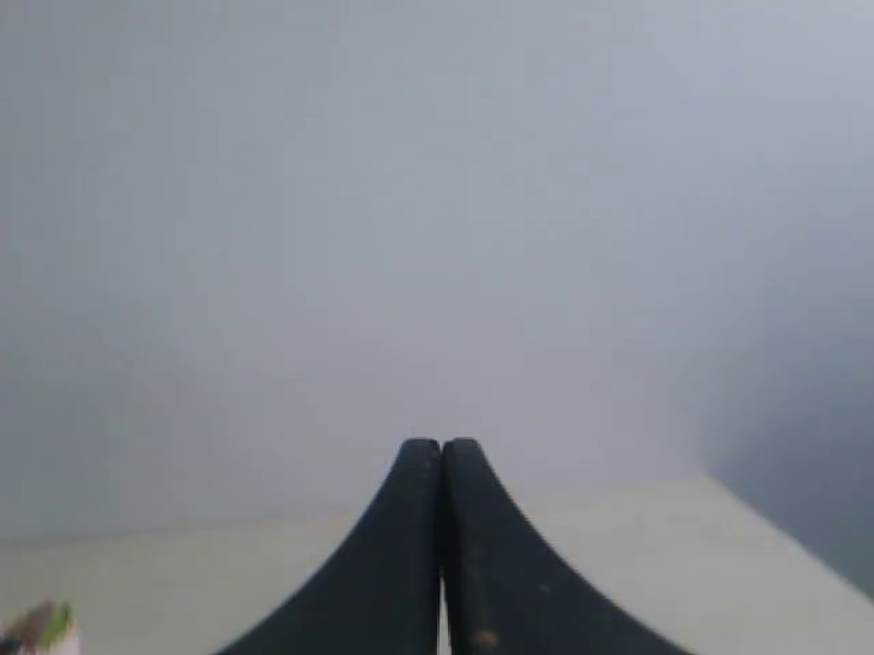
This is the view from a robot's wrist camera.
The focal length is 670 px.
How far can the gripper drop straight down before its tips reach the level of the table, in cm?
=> I'd estimate 29 centimetres.
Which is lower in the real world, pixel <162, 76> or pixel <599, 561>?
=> It's pixel <599, 561>.
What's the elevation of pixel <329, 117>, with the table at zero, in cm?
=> Its height is 40 centimetres.
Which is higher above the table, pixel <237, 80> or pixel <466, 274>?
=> It's pixel <237, 80>.
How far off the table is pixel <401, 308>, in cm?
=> It's 21 centimetres up.
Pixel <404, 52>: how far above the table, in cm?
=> It's 46 centimetres up.
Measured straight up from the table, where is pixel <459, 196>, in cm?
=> It's 32 centimetres up.
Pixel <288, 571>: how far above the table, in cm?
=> It's 0 centimetres up.
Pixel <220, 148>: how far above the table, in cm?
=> Its height is 38 centimetres.
